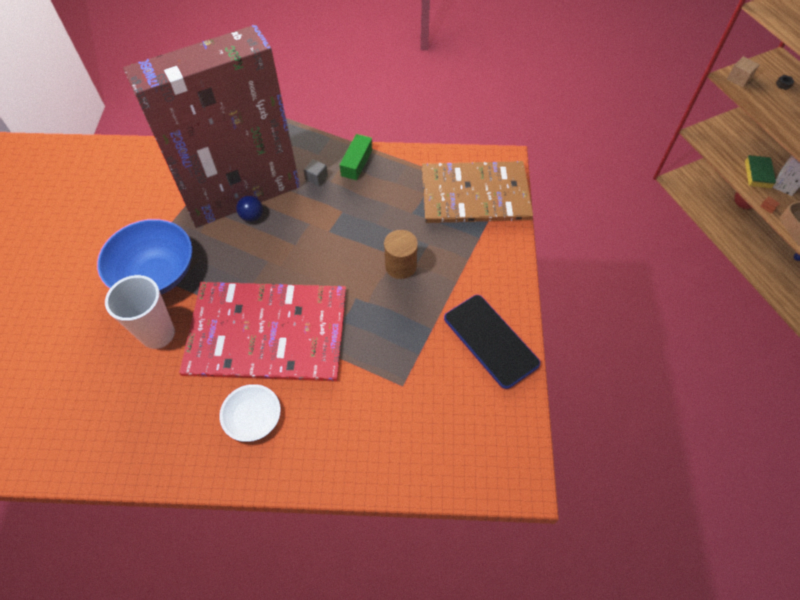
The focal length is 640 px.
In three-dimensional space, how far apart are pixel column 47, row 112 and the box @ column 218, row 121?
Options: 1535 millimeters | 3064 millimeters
1535 millimeters

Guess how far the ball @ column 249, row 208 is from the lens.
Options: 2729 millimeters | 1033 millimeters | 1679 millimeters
1033 millimeters

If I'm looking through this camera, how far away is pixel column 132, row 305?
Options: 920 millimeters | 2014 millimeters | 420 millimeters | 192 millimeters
920 millimeters

